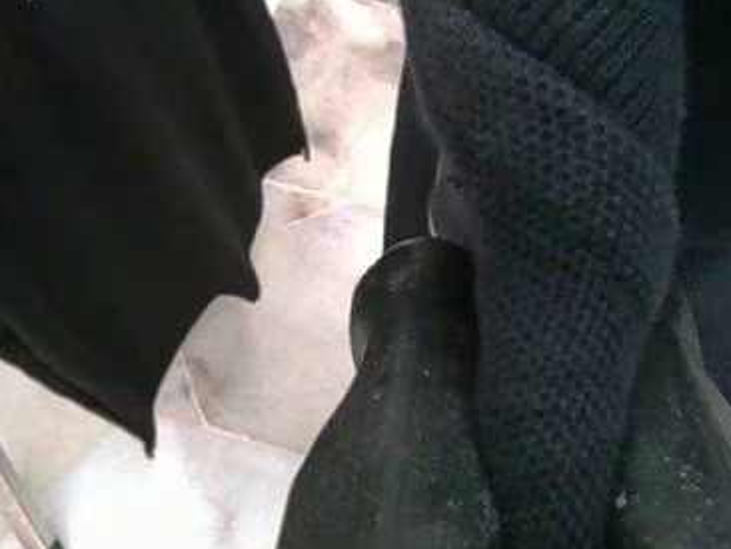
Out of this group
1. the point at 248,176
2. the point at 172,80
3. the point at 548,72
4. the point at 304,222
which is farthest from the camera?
the point at 304,222

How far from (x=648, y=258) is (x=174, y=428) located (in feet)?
2.85

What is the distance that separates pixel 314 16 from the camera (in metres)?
1.16

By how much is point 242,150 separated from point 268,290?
22.8 centimetres

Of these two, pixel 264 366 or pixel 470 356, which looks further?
pixel 264 366

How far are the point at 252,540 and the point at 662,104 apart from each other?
2.657 ft

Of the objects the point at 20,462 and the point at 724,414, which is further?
the point at 20,462

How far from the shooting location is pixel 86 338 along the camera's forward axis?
642 millimetres

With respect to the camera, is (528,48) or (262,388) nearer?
(528,48)

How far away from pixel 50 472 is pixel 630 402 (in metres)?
0.93

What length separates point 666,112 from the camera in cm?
5.8

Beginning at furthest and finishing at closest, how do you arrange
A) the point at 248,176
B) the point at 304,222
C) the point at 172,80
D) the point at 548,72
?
the point at 304,222 > the point at 248,176 > the point at 172,80 > the point at 548,72

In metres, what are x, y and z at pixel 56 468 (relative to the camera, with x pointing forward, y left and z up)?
(0.901, 0.327, -0.207)

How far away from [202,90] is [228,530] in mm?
432

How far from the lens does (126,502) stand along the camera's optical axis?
2.820ft

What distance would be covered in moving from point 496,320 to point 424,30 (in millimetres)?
23

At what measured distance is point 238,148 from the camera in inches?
29.37

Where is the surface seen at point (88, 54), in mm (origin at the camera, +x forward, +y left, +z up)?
(531, 176, 141)

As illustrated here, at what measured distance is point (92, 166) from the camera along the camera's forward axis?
569mm

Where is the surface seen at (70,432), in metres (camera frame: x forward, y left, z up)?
(0.920, 0.320, -0.173)

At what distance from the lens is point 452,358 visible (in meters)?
0.07

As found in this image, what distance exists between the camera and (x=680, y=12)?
58 millimetres

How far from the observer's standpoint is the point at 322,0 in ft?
3.87
